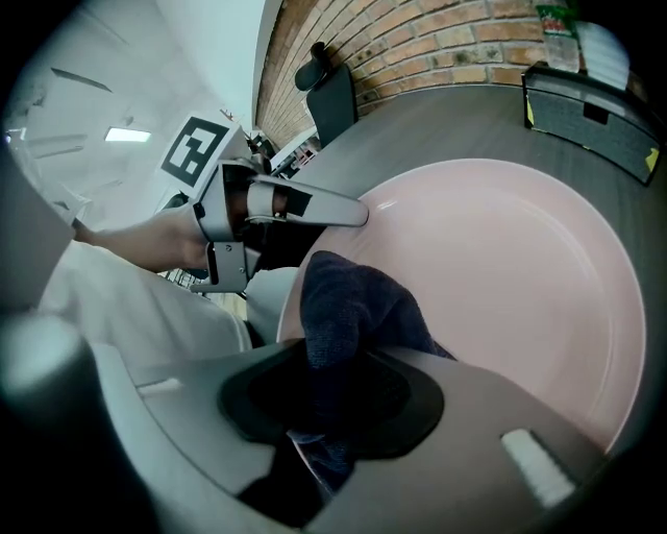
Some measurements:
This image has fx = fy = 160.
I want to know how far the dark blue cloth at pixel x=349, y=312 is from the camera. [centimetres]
9.1 cm
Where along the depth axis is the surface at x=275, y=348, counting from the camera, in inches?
3.1 in
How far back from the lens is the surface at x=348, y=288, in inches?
4.0 in
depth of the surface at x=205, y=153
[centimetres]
7.9 cm
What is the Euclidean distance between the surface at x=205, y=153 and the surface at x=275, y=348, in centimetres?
13.6 cm
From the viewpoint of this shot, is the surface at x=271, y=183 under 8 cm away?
no
